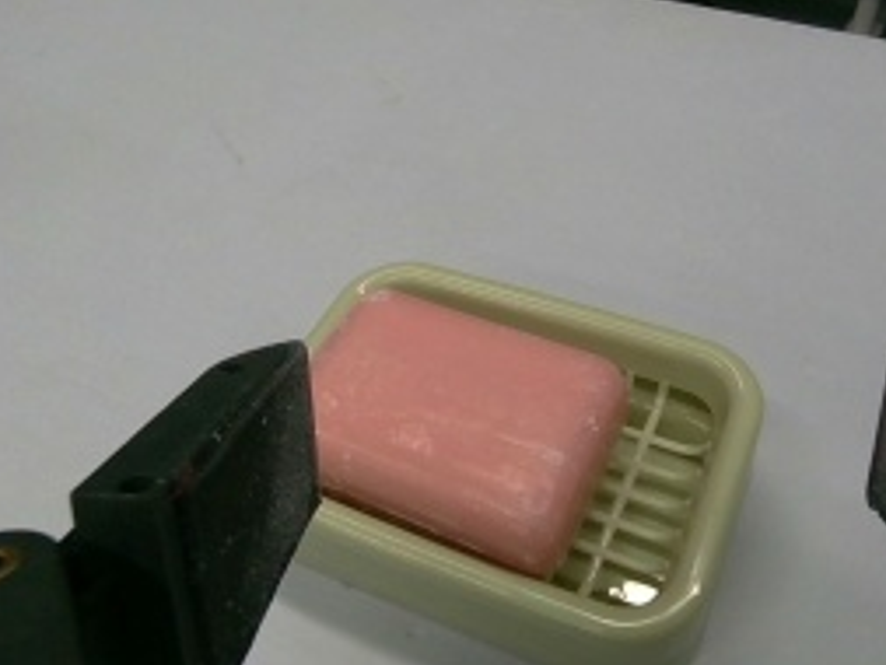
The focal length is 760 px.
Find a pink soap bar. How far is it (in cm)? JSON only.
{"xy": [467, 407], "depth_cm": 17.7}
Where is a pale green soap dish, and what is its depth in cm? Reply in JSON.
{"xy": [607, 621], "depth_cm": 15.7}
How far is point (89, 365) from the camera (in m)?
0.253
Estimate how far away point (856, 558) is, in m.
0.195
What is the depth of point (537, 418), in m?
0.174
